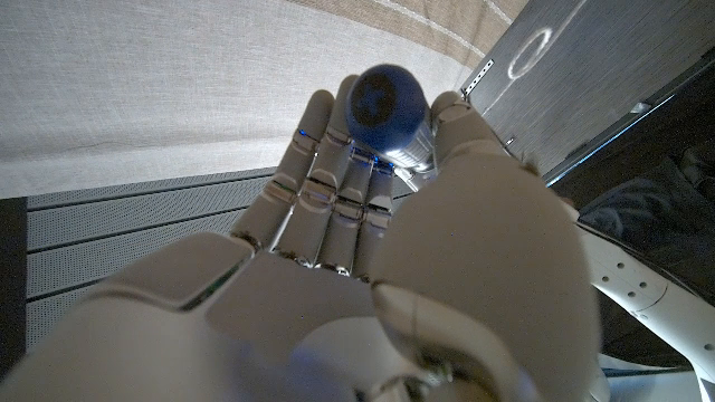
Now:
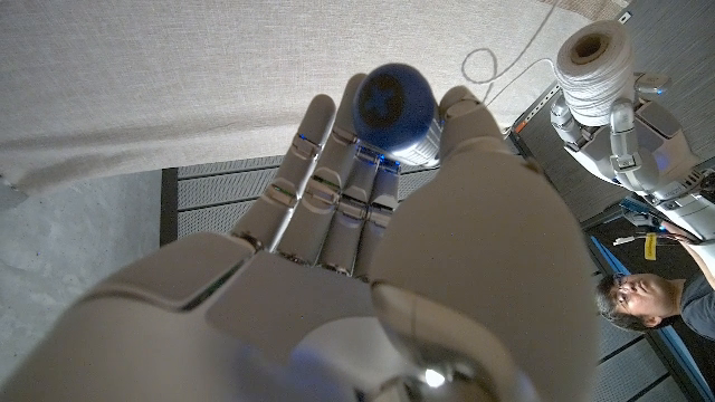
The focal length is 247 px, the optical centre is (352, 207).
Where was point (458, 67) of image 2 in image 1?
hidden
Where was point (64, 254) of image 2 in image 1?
out of view
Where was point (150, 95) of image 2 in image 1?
out of view
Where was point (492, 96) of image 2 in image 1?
hidden
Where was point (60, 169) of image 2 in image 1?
out of view
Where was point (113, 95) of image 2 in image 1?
out of view
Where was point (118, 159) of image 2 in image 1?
out of view
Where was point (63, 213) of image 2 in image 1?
out of view
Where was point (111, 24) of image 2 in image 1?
out of view
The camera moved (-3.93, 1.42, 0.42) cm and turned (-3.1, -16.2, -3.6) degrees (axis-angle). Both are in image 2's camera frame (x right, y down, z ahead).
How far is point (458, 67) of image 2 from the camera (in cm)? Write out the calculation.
In image 1: hidden, so can't triangulate
Depth: about 67.5 cm
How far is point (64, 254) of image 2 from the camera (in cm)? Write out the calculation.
In image 1: out of view, so can't triangulate
Depth: about 69.6 cm
